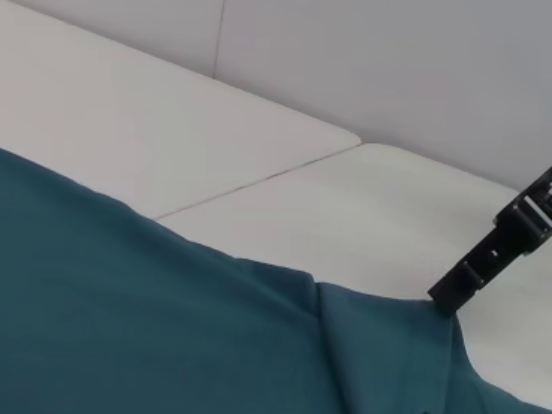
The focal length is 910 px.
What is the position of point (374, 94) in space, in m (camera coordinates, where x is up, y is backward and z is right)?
(0.107, -0.860, 0.094)

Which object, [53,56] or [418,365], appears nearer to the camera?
[418,365]

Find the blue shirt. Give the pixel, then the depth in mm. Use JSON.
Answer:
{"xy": [23, 338], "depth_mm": 439}

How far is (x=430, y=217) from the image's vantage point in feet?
2.28

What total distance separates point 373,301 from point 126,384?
170mm

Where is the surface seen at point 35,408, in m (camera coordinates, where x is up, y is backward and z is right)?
(-0.085, -0.391, -0.100)

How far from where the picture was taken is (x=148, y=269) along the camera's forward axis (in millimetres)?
521

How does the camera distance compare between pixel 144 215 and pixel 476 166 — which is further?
pixel 476 166

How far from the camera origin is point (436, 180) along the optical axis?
780 millimetres

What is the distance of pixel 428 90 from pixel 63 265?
1.414 feet

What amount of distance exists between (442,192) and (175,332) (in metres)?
0.35

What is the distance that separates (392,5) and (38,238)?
0.43m

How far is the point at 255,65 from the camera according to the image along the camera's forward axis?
92.7 cm

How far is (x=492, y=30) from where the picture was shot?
2.570 ft

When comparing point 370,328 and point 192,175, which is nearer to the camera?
point 370,328

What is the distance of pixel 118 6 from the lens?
1001 mm

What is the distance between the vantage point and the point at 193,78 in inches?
36.59

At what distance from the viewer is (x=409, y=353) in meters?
0.47
